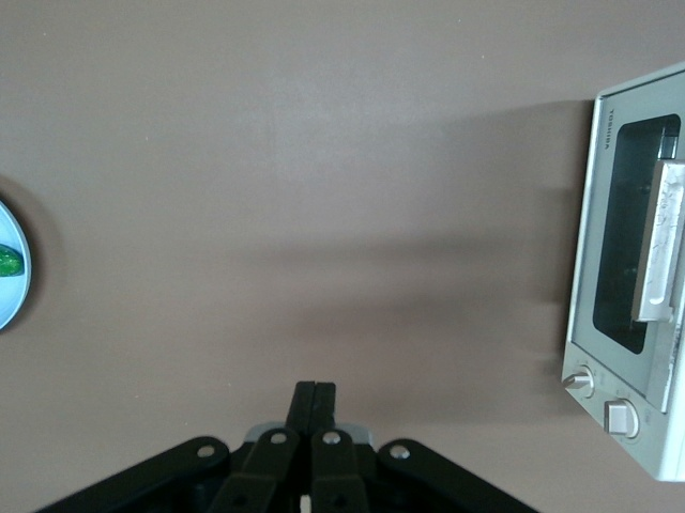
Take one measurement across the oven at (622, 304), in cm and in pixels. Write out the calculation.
Real span: about 37.1 cm
Opposite edges: (622, 83), (622, 447)
Span in the image = 447 - 83 = 364 px
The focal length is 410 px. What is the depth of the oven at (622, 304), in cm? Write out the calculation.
Depth = focal length * real span / span in the image = 410 * 37.1 / 364 = 41.8 cm
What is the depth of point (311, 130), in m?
0.503
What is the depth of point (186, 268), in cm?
53.7
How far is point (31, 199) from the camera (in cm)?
52.1
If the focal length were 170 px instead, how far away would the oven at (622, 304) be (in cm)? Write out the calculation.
Depth = focal length * real span / span in the image = 170 * 37.1 / 364 = 17.3 cm
